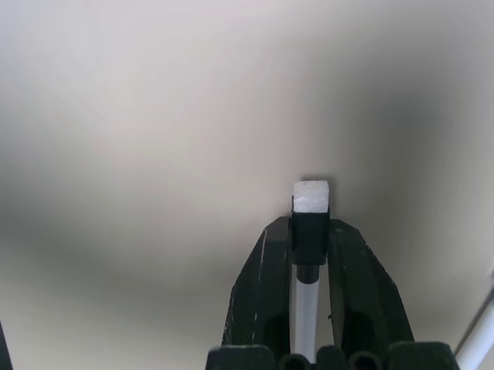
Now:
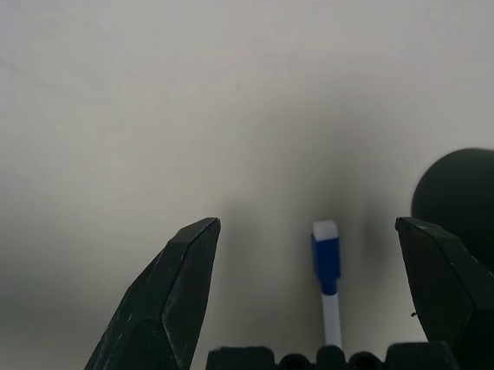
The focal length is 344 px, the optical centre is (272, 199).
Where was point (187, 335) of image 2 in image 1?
on the gripper
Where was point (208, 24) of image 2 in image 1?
out of view
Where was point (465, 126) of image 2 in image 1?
out of view
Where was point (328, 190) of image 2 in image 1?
out of view
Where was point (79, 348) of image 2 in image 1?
[193, 280]
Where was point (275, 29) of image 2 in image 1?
out of view
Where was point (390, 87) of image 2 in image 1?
out of view
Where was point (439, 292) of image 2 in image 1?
on the gripper
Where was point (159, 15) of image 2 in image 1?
out of view
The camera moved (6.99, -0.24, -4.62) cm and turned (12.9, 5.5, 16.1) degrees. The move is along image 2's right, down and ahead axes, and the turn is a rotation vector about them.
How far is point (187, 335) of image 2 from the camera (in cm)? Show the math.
In image 1: it moves with the camera, so can't triangulate
Depth by eye ~ 8.9 cm
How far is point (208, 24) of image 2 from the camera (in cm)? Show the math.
In image 1: out of view, so can't triangulate
Depth by eye ~ 14.2 cm
